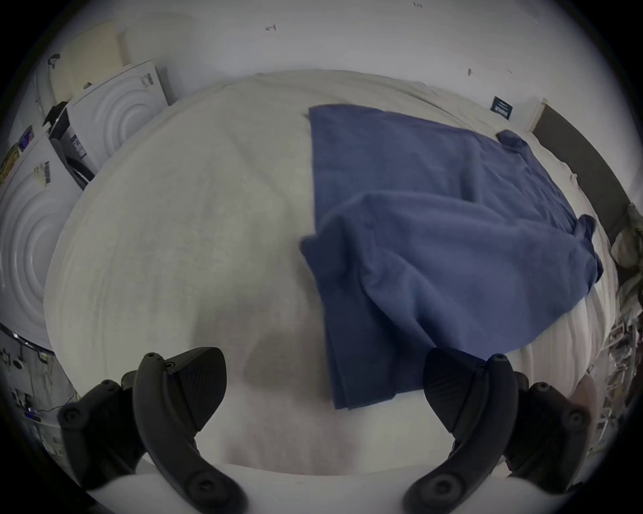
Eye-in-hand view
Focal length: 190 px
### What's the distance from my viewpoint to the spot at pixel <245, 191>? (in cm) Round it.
16 centimeters from the camera.

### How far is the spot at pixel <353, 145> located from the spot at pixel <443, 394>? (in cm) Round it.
That's roughly 24 centimeters.

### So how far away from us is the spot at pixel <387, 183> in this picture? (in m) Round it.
0.16 meters, roughly.

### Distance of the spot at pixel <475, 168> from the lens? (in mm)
I'd say 173 millimeters.

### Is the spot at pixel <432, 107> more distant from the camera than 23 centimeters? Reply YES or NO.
YES

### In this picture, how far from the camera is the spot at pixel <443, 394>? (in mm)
That's 79 millimeters.

